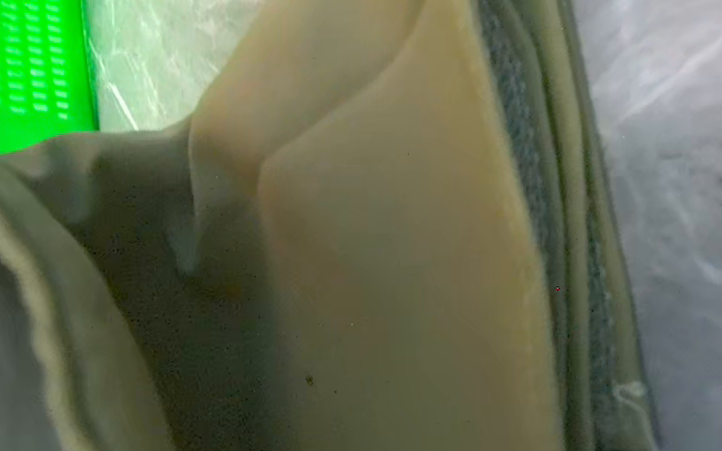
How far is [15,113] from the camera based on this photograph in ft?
1.399

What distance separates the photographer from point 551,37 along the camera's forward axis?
9.6cm

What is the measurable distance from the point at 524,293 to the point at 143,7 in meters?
0.300

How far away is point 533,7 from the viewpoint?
9.9cm

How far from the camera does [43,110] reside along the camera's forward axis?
1.438 feet

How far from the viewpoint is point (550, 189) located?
0.094 metres

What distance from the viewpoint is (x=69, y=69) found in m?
0.459

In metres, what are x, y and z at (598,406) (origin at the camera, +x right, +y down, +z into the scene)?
(0.036, 0.026, 0.091)

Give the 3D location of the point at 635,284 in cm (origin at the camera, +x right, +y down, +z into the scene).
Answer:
(4.1, 0.8, 8.8)

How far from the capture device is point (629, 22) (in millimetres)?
87

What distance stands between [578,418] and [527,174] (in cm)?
3.6

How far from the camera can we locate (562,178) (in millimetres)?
94

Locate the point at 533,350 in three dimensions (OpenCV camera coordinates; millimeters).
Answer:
(26, 17, 90)

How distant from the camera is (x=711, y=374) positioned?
0.254ft
